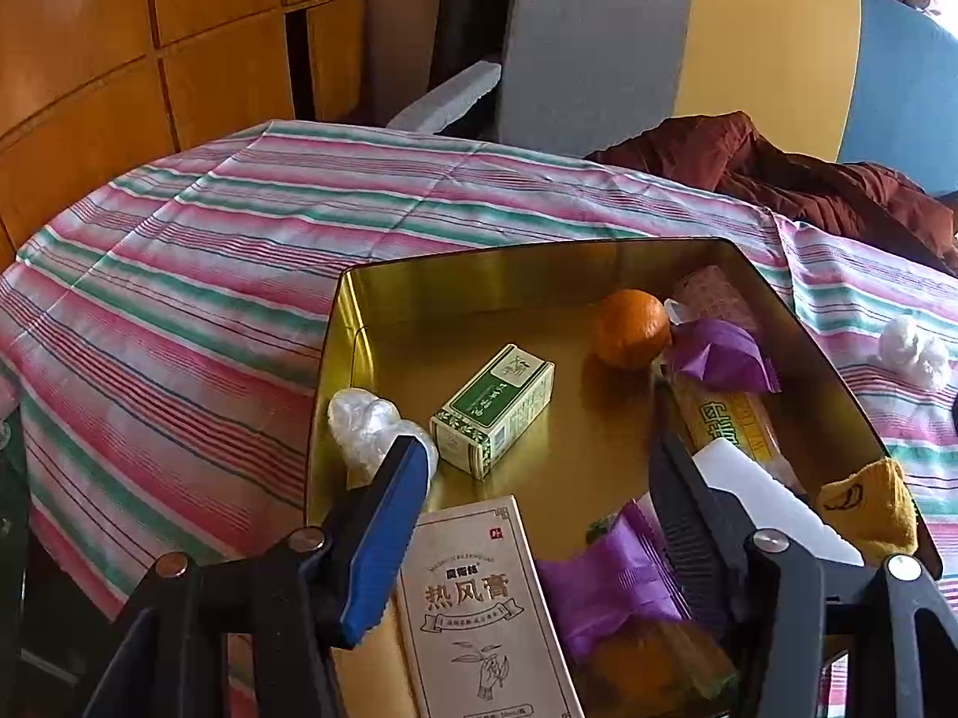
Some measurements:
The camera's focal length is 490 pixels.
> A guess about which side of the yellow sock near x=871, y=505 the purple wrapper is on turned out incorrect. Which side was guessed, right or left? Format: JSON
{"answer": "right"}
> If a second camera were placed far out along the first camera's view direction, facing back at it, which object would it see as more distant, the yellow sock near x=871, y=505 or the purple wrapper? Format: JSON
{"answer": "the yellow sock"}
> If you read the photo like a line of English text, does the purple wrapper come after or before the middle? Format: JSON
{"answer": "after"}
